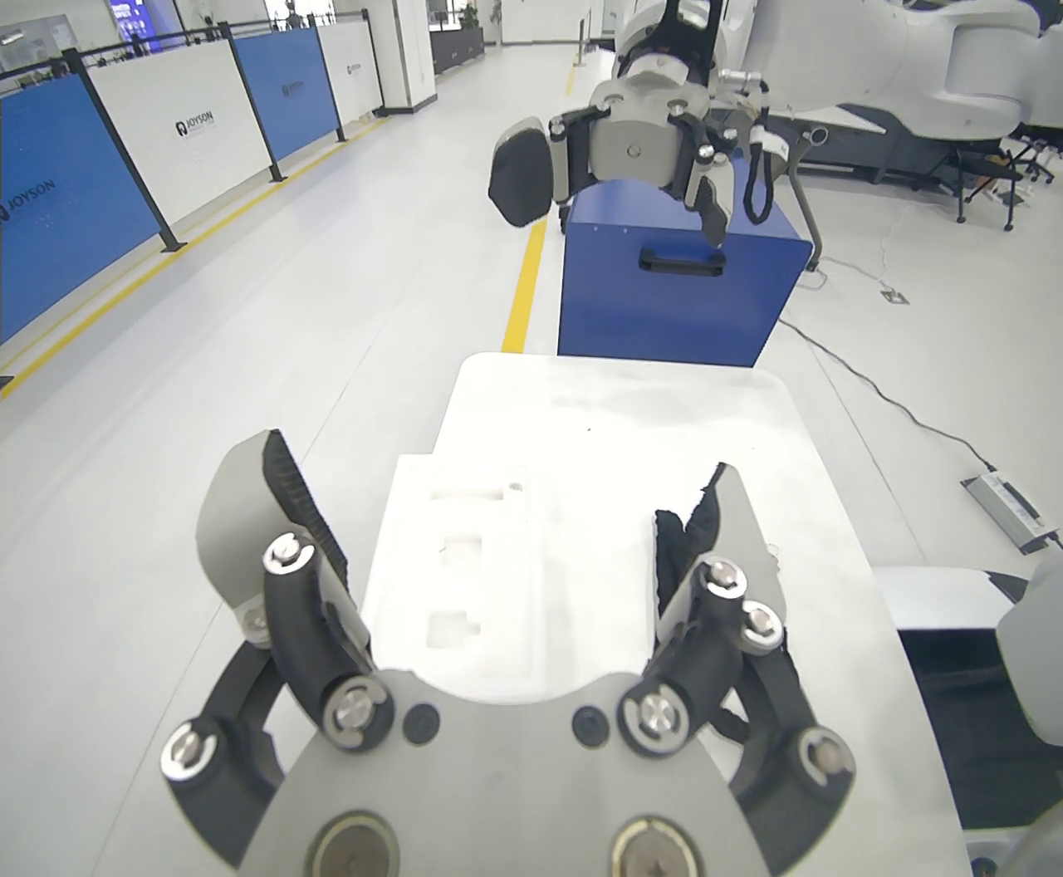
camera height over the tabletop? roughly 46.6 centimetres
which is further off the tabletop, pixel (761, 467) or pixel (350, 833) pixel (350, 833)
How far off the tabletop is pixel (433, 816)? roughly 40.0 centimetres
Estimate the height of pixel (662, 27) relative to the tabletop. roughly 46.9 centimetres
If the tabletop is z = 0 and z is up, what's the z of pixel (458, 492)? roughly 3.1 centimetres
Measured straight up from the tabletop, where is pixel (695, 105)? roughly 43.3 centimetres
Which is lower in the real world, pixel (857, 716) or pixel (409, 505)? pixel (857, 716)
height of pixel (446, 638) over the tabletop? roughly 2.9 centimetres
